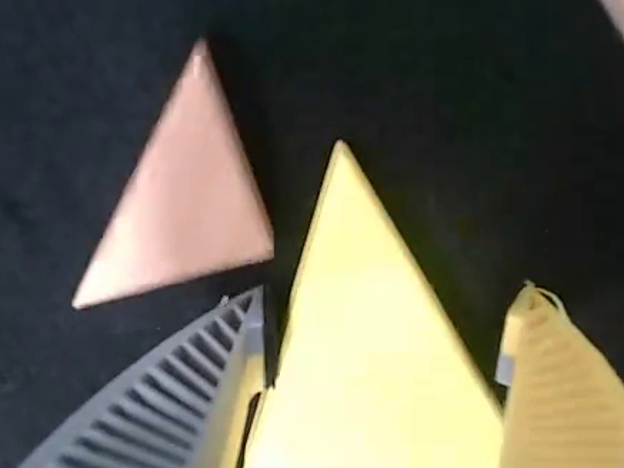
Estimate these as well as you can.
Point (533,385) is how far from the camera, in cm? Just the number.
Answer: 9.8
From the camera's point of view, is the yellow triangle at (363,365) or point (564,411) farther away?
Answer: yellow triangle at (363,365)
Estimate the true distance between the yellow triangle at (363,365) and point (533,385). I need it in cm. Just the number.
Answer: 2.9
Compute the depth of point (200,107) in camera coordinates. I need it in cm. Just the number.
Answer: 9.1
